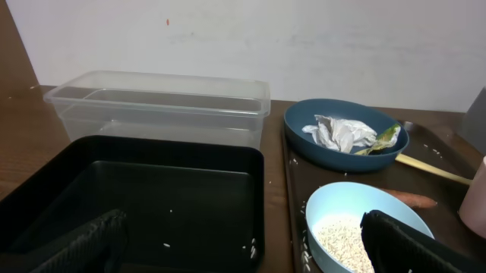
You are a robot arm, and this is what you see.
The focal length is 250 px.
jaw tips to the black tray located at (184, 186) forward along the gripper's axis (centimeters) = 20.1
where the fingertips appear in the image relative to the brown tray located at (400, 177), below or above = below
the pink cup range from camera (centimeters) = 28.6
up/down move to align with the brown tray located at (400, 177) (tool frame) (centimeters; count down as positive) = 14.7
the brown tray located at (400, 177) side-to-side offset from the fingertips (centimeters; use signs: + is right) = 23.6
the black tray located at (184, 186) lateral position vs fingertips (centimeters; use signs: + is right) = -8.1
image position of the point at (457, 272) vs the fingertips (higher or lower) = lower
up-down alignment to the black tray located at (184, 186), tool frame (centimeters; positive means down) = 13.7
